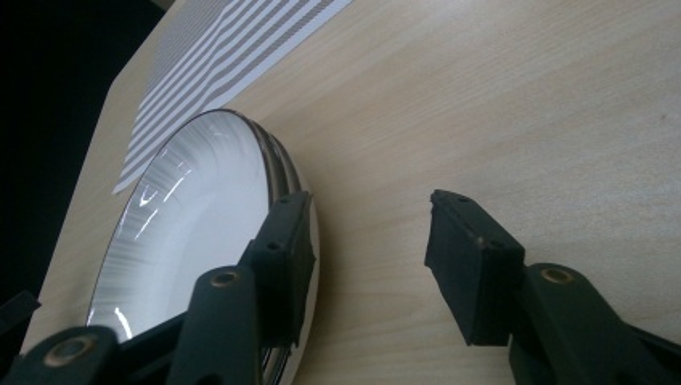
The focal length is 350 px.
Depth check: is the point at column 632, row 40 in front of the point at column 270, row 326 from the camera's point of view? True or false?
false

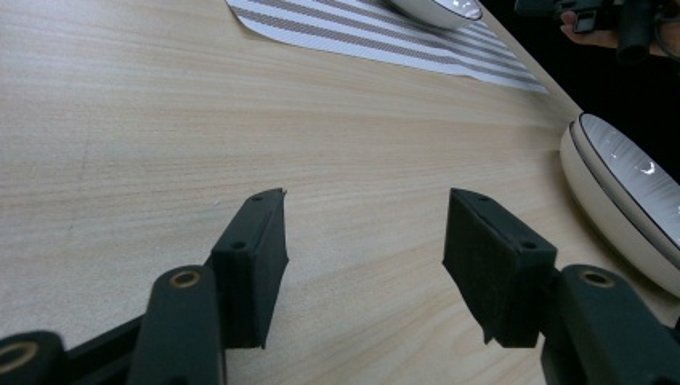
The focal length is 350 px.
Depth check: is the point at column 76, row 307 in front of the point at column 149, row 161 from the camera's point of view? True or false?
true

